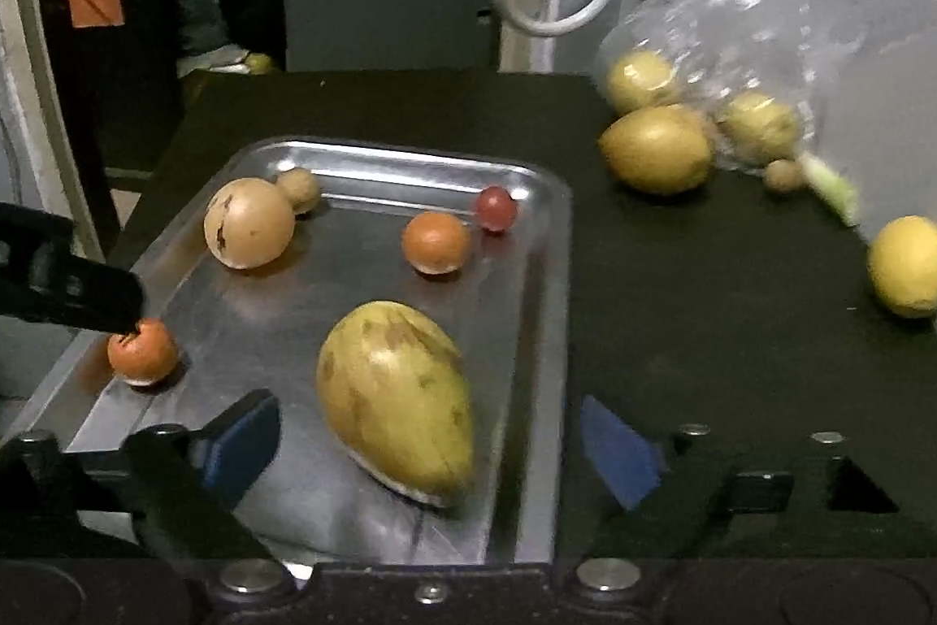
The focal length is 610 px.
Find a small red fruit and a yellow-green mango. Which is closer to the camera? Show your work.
Small red fruit: at (495, 208), depth ≈ 32.3 cm
Yellow-green mango: at (396, 409), depth ≈ 18.5 cm
Comparison: 18.5 < 32.3
Closer: yellow-green mango
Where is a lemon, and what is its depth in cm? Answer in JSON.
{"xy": [911, 265], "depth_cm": 26.0}
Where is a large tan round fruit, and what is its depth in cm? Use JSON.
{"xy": [249, 222], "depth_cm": 28.5}
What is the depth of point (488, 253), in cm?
31.9
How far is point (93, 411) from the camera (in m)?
0.222
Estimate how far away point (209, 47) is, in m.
1.569
